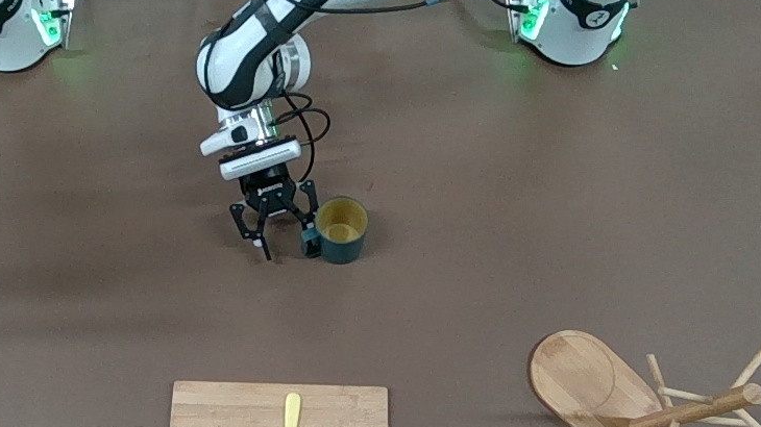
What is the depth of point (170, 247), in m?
1.16
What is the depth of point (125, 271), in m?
1.15
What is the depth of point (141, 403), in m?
1.07
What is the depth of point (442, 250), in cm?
115.3
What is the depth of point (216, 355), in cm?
109.6
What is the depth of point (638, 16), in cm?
130.7
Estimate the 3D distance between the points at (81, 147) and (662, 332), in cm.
102.9
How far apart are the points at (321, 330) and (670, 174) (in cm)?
67.3
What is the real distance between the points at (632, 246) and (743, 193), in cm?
22.6
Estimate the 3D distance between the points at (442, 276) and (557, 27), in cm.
51.1
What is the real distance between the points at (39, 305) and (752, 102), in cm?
131.0
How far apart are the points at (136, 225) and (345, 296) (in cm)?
37.9
